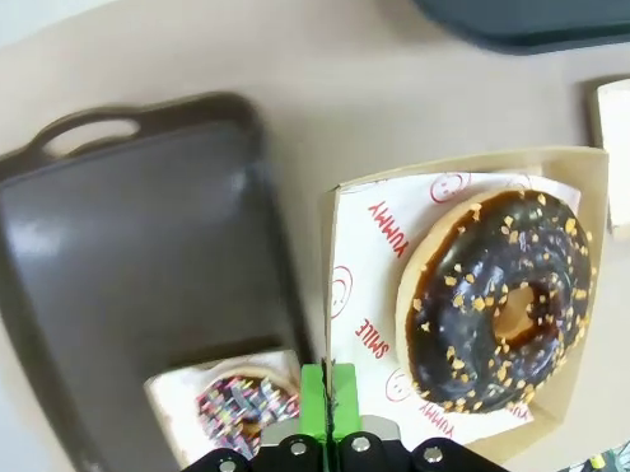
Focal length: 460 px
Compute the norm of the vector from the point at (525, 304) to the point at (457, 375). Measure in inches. 1.5 inches.
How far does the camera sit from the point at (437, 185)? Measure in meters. 0.148 meters.
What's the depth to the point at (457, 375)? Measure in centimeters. 14.9 centimeters.
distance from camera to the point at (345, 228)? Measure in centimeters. 14.4 centimeters.
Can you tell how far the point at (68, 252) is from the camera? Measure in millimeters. 369 millimeters.
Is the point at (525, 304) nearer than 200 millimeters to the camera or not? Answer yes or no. Yes.
